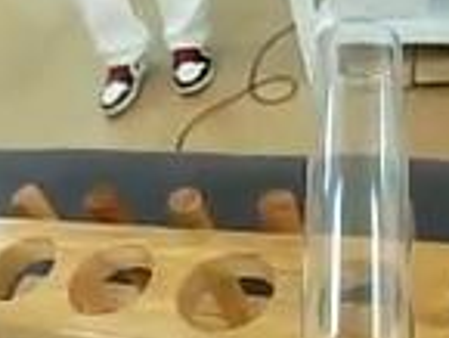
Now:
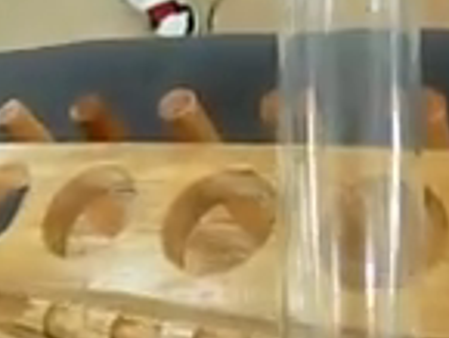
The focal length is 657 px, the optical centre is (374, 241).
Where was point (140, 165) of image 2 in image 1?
[157, 245]
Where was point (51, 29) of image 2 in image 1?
[23, 142]
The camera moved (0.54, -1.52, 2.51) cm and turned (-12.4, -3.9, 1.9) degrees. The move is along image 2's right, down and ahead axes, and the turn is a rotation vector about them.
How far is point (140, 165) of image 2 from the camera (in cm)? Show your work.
Same point in image 1: (157, 245)
Lens distortion: too large to triangulate
Estimated depth ≈ 12.5 cm
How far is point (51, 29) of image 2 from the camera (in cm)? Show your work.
Same point in image 1: (23, 142)
Lens distortion: too large to triangulate
Estimated depth ≈ 168.1 cm
